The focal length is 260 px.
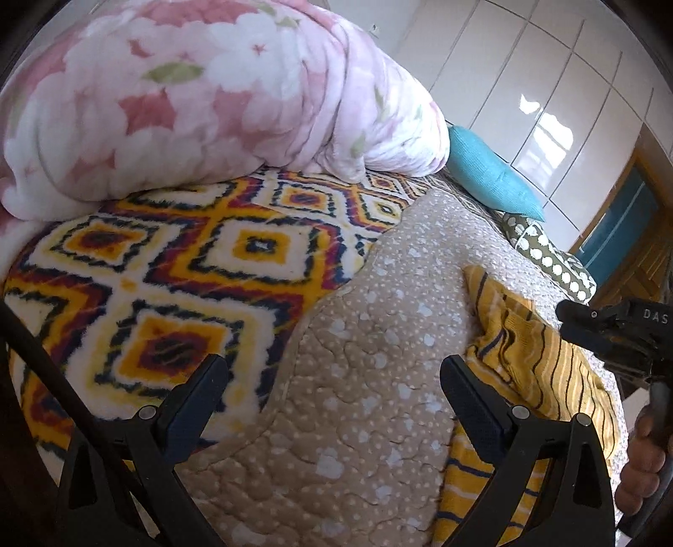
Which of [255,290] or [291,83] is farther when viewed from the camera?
[291,83]

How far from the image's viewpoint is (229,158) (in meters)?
0.24

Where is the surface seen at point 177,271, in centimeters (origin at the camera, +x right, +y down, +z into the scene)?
(-12.1, -0.9, 17.4)

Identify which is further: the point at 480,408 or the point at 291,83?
the point at 291,83

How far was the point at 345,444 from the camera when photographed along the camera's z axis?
12.9 cm

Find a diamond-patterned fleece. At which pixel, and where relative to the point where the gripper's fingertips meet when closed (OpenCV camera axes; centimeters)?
(167, 261), offset (-13.3, -5.2, 4.5)

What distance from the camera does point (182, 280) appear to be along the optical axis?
0.17 m

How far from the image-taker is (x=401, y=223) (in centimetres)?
37.4

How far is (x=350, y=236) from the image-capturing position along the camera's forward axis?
0.30 metres

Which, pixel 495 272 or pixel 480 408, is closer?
pixel 480 408

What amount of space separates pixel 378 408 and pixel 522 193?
784 mm

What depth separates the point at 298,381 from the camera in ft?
0.49

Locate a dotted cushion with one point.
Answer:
(550, 261)

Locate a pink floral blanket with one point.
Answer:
[190, 96]

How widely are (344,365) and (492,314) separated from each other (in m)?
0.19

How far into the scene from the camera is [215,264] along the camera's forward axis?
19.6 cm

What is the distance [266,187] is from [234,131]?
0.10 metres

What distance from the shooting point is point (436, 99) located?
62.37 inches

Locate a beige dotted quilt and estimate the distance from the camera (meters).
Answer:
(369,378), 0.172 meters

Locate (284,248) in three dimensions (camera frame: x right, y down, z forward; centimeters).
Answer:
(-4.7, -3.2, 23.8)

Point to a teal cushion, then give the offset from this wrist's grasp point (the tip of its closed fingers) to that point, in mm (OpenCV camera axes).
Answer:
(492,173), offset (463, -356, 476)

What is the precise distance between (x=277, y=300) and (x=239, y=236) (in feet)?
0.26
